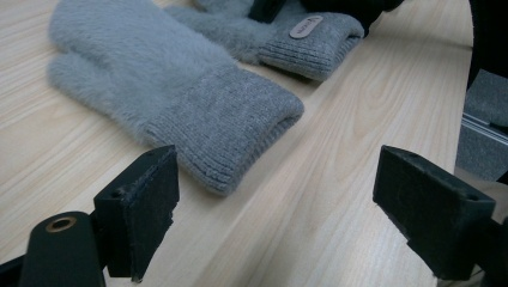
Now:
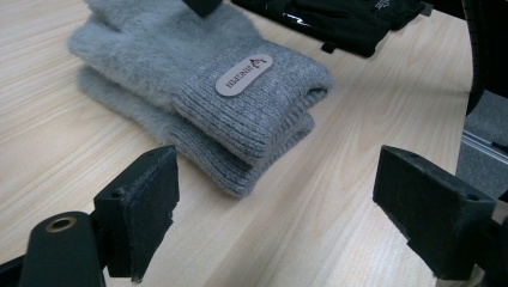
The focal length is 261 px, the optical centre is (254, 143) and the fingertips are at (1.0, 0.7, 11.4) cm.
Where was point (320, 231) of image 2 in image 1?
[313, 227]
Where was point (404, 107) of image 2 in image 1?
[400, 89]
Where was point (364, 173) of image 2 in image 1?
[360, 162]
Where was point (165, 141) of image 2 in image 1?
[143, 140]
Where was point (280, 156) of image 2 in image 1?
[269, 146]
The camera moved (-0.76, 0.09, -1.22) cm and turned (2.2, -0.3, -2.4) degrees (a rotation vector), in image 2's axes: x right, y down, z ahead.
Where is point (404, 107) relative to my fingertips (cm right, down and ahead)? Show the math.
Same point in image 1: (400, 89)
Lens distortion: small
Without the rotation = (400, 89) rotated by (-2.2, 0.3, 2.4) degrees = (403, 105)
Disparity in y = 105 − 107 = -2 px, too small to triangulate
Estimated depth ≈ 24.3 cm
Right of the camera ≈ 14.1 cm
Down from the camera ≈ -3.5 cm
From the fingertips = (right, down, depth) − fingertips = (14.1, -3.5, 24.3) − (1.0, 0.7, 11.4) = (13.1, -4.2, 12.9) cm
Between the fingers? no
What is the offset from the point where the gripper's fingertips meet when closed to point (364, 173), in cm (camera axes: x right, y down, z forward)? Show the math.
Same point in image 1: (360, 162)
Lens distortion: small
Without the rotation = (360, 162) rotated by (-2.2, 0.3, 2.4) degrees = (361, 177)
Disparity in y = 177 − 173 = 4 px, too small to triangulate
Estimated depth ≈ 18.9 cm
Right of the camera = (x − centre x) × depth ÷ focal length = (364 − 254) × 18.9 ÷ 261 = 8.0 cm
Down from the camera = (y − centre y) × depth ÷ focal length = (173 − 143) × 18.9 ÷ 261 = 2.2 cm
From the fingertips = (right, down, depth) − fingertips = (8.0, 2.2, 18.9) − (1.0, 0.7, 11.4) = (7.0, 1.5, 7.5) cm
Between the fingers? no
